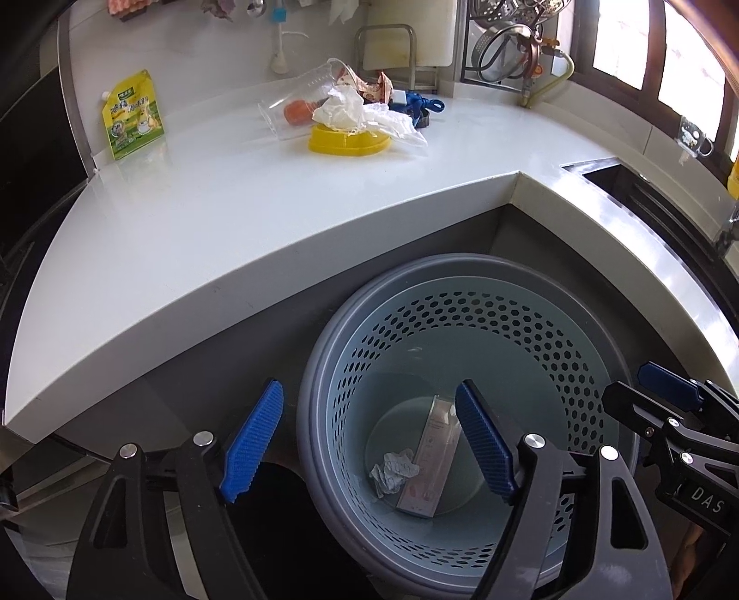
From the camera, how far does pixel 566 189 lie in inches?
8.05

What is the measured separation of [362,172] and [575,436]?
31.0 cm

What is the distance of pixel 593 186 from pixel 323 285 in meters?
0.316

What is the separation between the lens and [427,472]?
0.338 metres

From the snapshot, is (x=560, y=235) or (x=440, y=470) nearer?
(x=560, y=235)

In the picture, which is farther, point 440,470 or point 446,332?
point 440,470

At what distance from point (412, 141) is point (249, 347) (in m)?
0.207

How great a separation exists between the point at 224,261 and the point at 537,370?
31.0cm

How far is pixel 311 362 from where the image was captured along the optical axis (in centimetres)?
17.2

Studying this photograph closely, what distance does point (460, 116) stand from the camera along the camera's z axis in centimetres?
34.2

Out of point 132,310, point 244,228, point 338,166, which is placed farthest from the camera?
point 338,166

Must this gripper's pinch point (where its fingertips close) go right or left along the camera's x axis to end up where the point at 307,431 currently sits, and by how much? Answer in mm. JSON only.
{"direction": "left", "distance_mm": 35}

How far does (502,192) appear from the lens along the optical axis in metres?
0.222

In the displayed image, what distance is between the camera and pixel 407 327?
0.273 m

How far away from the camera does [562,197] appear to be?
0.192m

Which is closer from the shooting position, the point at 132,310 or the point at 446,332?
the point at 132,310

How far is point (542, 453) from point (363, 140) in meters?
0.236

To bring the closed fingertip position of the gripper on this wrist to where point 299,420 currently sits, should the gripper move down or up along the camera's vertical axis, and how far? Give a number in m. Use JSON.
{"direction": "down", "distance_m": 0.030}

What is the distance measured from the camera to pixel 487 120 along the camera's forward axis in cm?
34.5

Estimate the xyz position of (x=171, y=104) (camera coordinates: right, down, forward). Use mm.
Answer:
(-423, -437, 367)

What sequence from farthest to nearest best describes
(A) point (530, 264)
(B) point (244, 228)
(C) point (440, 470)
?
(C) point (440, 470), (A) point (530, 264), (B) point (244, 228)

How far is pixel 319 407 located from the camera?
0.513ft

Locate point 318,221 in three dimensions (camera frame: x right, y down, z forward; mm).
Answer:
(-29, -49, 150)

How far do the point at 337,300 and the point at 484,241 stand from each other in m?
0.191

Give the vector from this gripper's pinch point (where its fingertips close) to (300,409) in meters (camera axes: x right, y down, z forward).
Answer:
(-0.041, 0.024, 0.025)

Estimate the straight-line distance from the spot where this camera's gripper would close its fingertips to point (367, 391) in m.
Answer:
0.167

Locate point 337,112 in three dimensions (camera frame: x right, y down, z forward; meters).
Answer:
(-0.027, -0.167, 0.196)
